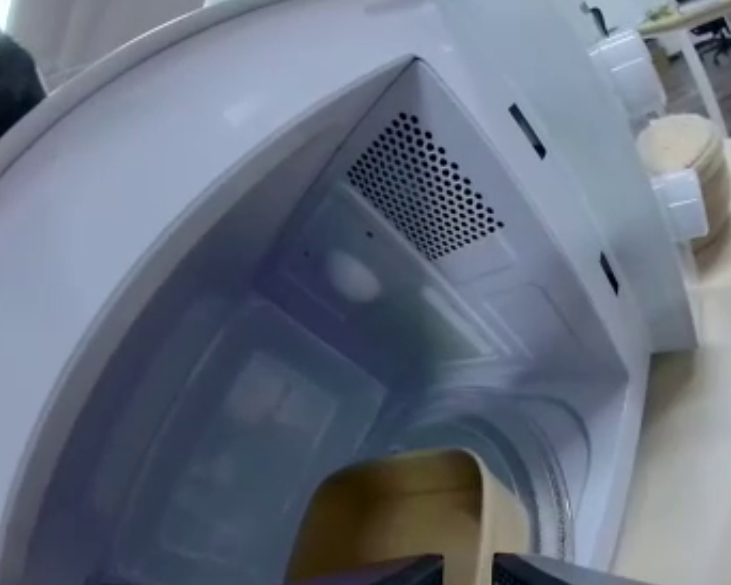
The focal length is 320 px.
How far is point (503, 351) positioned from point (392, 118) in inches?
5.39

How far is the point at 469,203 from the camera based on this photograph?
127 mm

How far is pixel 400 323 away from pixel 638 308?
5.99 inches

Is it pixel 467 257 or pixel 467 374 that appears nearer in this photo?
pixel 467 257

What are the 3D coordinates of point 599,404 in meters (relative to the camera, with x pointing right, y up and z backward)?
(0.126, -0.056, -0.138)

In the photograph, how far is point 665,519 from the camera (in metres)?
0.09

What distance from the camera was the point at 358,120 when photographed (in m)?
0.13

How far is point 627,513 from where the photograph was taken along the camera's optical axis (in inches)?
4.44

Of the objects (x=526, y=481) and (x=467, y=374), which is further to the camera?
(x=467, y=374)

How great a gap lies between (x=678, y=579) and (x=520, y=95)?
24.4 centimetres

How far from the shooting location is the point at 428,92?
0.10 m

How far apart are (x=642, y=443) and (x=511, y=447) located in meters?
0.09

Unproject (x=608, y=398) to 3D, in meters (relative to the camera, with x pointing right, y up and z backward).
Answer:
(0.130, -0.052, -0.136)

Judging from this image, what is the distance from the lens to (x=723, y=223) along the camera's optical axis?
188 mm

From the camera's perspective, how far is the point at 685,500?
0.299 ft

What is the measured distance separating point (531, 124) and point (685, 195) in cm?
9.3

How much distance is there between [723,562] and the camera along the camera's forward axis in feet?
0.17

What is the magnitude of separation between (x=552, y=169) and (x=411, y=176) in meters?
0.06

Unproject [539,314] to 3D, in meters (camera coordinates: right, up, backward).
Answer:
(0.084, -0.008, -0.144)

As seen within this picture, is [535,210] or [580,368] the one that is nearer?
[535,210]

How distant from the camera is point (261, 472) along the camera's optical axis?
0.28 metres
